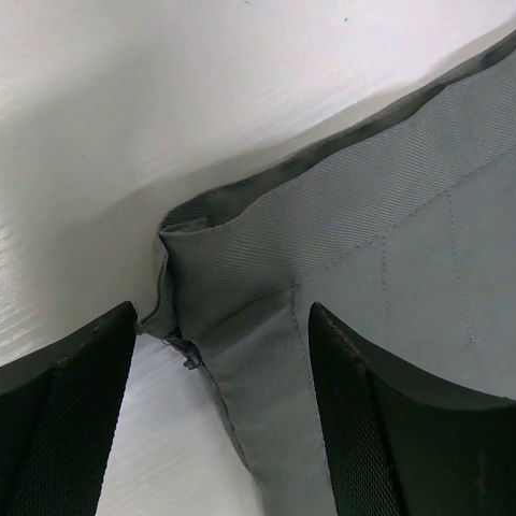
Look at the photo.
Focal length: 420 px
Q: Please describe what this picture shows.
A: A piece of grey fabric with stitched seams and a folded upper band lies on a pale, shiny surface, with two dark gripper fingers reaching in from the lower part of the view.
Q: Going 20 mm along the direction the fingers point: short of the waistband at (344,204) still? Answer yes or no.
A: yes
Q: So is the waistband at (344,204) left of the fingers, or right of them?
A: right
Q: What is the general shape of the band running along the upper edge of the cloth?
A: A long, slightly wavy strip.
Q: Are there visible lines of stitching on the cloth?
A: Yes, there are.
